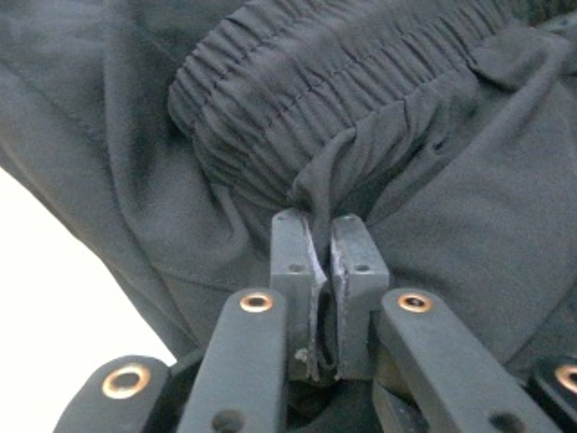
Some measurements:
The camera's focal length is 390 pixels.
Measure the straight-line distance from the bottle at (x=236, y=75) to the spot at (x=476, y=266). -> I don't see the bottle anywhere in the frame.
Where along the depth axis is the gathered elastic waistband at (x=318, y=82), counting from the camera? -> Roughly 0.108m
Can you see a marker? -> No
